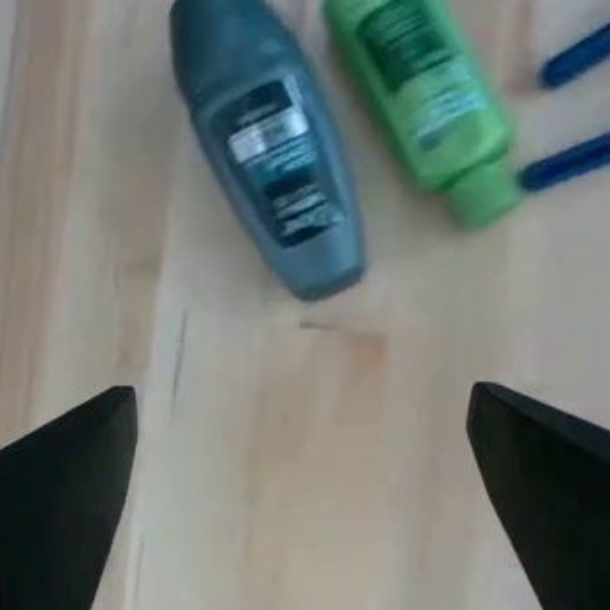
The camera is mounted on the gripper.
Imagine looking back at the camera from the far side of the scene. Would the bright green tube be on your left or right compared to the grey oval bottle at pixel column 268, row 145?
left
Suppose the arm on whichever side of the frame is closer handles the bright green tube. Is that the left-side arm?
no
